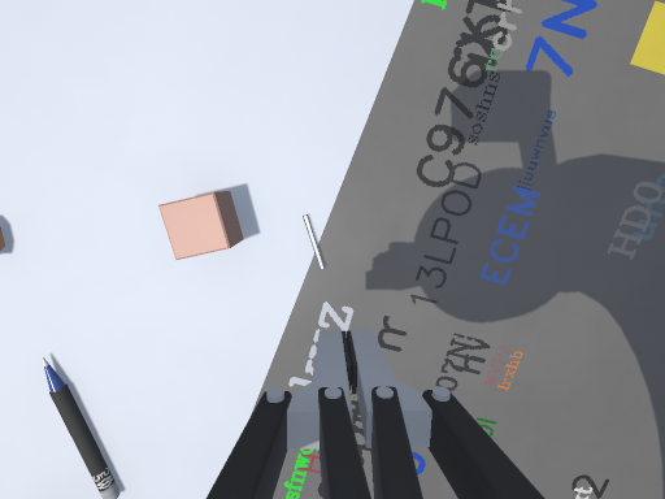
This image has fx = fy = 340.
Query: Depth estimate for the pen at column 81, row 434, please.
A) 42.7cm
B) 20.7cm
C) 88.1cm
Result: B
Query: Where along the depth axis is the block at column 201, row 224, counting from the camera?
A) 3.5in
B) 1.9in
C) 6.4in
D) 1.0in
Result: C
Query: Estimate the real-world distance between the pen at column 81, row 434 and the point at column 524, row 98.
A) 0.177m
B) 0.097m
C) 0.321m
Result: C
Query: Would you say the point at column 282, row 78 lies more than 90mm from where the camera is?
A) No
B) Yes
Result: B
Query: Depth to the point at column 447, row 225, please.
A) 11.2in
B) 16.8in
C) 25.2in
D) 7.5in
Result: D
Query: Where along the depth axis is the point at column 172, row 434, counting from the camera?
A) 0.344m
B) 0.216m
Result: B
